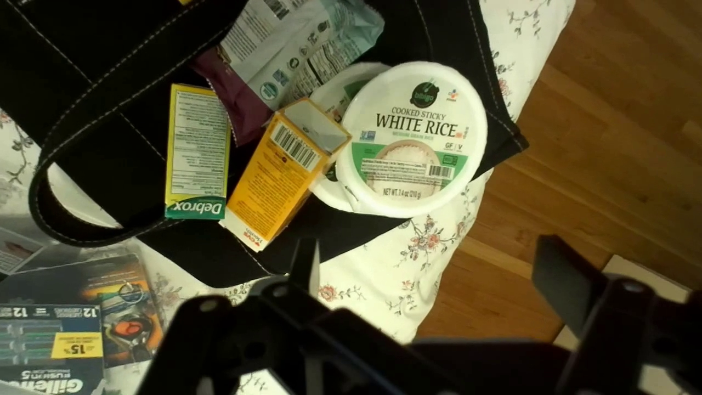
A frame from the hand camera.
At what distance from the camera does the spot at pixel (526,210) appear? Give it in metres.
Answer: About 1.53 metres.
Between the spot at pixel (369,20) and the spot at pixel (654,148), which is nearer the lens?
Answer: The spot at pixel (369,20).
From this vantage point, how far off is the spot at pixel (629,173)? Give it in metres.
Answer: About 1.57 metres.
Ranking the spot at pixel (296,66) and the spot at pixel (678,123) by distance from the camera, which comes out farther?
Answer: The spot at pixel (678,123).
